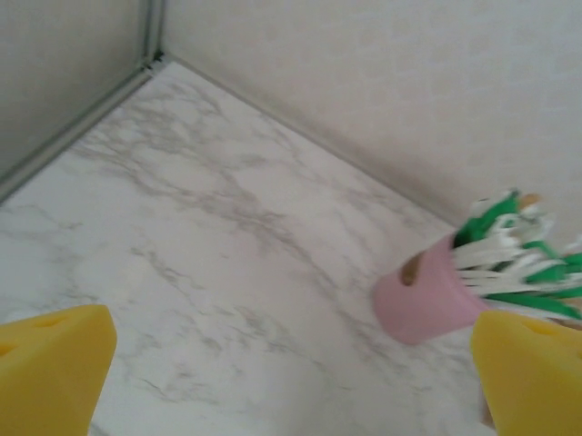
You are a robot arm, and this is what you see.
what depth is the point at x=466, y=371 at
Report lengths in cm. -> 50.9 centimeters
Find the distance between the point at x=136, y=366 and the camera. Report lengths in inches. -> 14.1 inches
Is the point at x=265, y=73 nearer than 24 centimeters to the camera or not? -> no
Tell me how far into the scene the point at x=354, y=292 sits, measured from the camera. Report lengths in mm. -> 505 millimeters
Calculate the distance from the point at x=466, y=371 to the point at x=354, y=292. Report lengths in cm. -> 20.2 centimeters
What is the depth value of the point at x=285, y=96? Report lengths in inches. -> 24.1 inches
